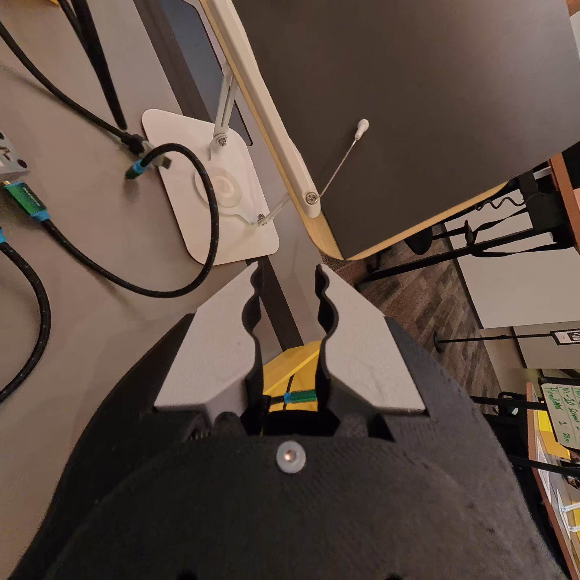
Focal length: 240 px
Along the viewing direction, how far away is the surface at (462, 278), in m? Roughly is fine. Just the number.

3.94

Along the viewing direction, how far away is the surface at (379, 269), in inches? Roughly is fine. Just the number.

86

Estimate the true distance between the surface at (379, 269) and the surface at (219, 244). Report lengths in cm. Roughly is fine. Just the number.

204

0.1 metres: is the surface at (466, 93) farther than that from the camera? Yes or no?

Yes

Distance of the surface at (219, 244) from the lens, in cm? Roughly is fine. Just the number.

35

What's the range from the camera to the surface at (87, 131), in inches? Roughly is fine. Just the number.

11

